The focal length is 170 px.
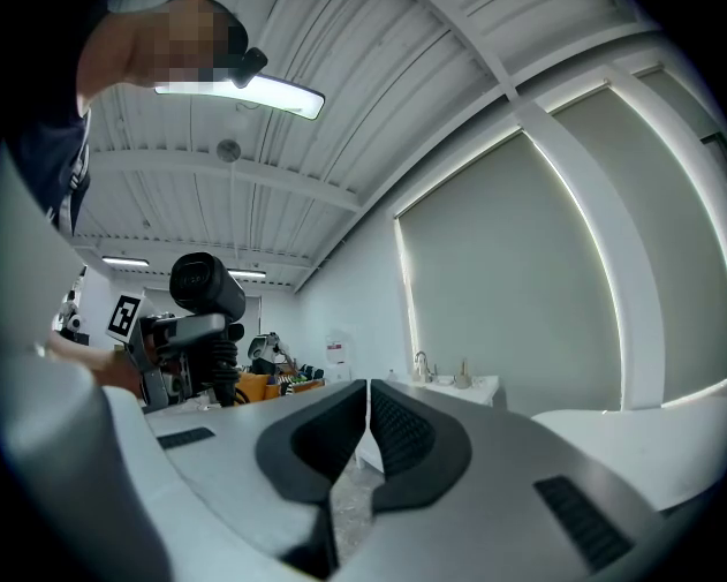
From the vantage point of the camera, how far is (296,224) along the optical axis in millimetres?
2533

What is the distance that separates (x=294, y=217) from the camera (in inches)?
93.33

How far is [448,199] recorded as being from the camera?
150.4cm

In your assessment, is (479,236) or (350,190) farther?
(350,190)

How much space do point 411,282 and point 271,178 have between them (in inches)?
73.27

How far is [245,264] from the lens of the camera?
344.3 cm

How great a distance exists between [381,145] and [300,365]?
4.878 metres

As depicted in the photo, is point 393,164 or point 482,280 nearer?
point 482,280

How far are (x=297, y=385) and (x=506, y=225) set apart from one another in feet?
10.621

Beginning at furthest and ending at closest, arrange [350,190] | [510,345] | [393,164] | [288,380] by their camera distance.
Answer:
[288,380] > [350,190] > [393,164] > [510,345]

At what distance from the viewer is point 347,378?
7.602 ft

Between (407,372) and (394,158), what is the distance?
2.251 metres

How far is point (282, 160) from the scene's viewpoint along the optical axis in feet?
4.924

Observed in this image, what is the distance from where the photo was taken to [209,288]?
6.49 inches

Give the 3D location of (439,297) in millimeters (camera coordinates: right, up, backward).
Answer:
(702, -64, -1528)

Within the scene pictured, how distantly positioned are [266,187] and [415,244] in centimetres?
190.2

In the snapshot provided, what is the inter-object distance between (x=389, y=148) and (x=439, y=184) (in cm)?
65.1

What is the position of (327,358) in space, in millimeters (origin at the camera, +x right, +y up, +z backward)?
(-513, -972, -2374)

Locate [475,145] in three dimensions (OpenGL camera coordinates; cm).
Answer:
(100.2, 131.5, -112.7)

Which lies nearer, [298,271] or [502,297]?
[502,297]

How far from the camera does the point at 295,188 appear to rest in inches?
66.31

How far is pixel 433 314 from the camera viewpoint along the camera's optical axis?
61.30 inches

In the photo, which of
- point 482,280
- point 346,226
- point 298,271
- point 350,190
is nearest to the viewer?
point 482,280
